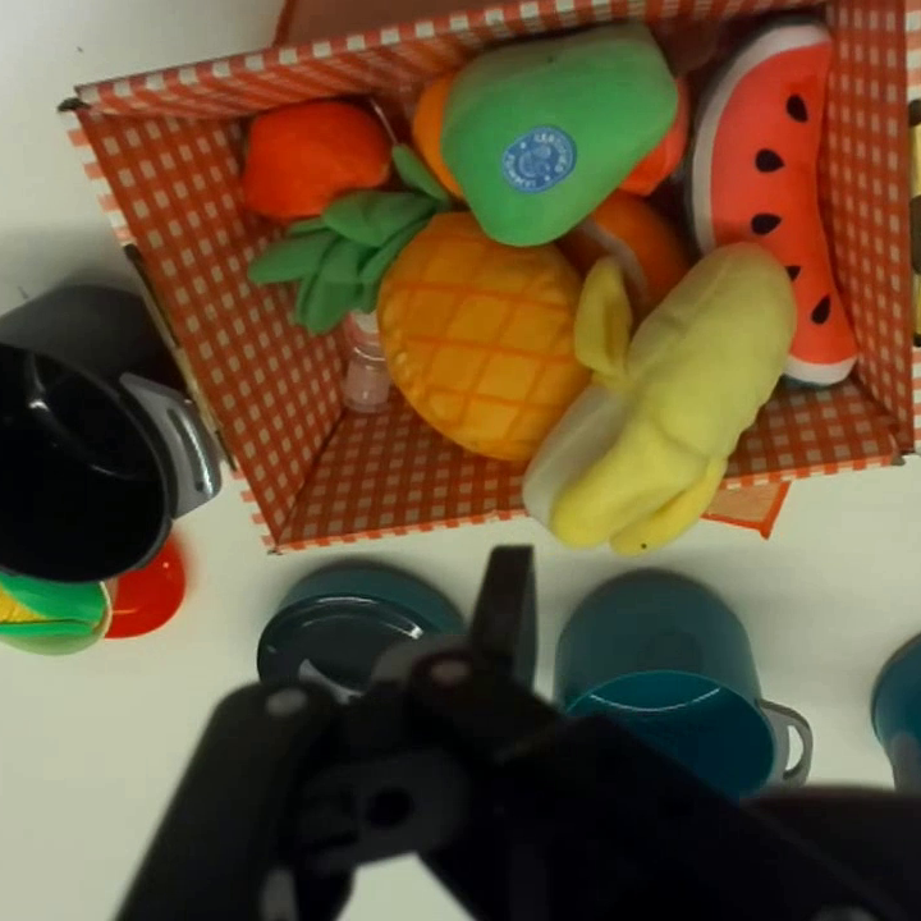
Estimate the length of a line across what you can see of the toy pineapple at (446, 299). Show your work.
Actual span ~ 11.0 cm
Edges: (330, 209), (573, 399)
Span in the image = sqrt((573 - 330)**2 + (399 - 209)**2) = 308 px
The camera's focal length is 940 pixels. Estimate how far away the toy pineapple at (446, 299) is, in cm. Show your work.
Distance from the camera = focal length * actual span / span in the image = 940 * 11.0 / 308 = 33.6 cm
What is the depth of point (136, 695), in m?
0.57
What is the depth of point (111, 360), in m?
0.37
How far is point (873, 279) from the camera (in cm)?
34.5
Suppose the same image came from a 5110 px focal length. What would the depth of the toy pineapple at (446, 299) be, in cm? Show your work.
Distance from the camera = focal length * actual span / span in the image = 5110 * 11.0 / 308 = 182.5 cm
